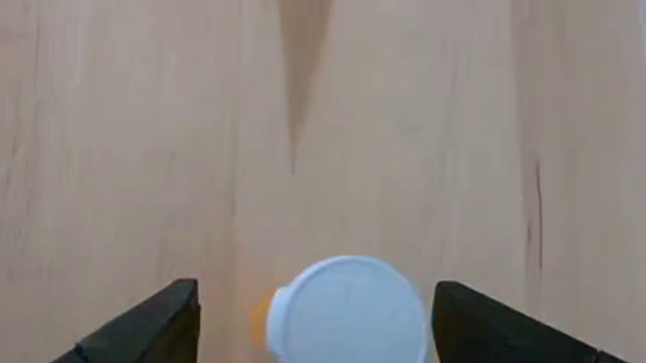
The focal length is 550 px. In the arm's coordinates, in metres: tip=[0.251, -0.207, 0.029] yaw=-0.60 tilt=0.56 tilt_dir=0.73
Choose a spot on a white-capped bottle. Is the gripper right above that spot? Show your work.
White-capped bottle: pixel (349, 333)
Going straight down, the gripper lands at: (328, 308)
Error right in the picture ≈ -0.002 m
Error up in the picture ≈ -0.005 m
Picture right, in the arm's axes = (cos(yaw), sin(yaw)) = (cos(-0.60), sin(-0.60)) = (0.825, -0.565)
Picture up, in the arm's axes = (-sin(yaw), cos(yaw)) = (0.565, 0.825)
Move = error right * picture right + error up * picture up = -0.002 * (0.825, -0.565) + (-0.005) * (0.565, 0.825) = (-0.004, -0.003) m
Target = tip + move = (0.251, -0.207) + (-0.004, -0.003) = (0.247, -0.210) m
Length of the move = sqrt((-0.004)^2 + (-0.003)^2) = 0.005 m
Lined up (within 0.02 m)? 0.005 < 0.02, so yes
